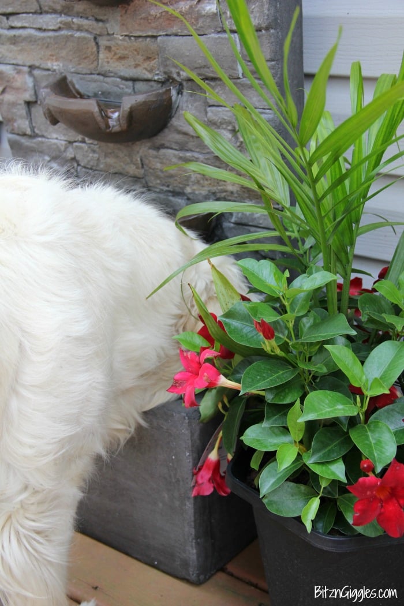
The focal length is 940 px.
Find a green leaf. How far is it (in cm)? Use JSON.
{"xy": [317, 97], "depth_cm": 99.8}
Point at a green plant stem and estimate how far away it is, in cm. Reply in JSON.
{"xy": [322, 238], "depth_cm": 119.6}
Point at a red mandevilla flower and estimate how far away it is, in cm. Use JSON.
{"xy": [198, 376], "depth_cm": 121.6}
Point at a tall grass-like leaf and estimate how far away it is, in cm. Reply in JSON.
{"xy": [285, 75], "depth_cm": 105.9}
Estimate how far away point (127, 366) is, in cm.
137.3
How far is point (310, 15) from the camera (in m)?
1.639
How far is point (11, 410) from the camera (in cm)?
120.1
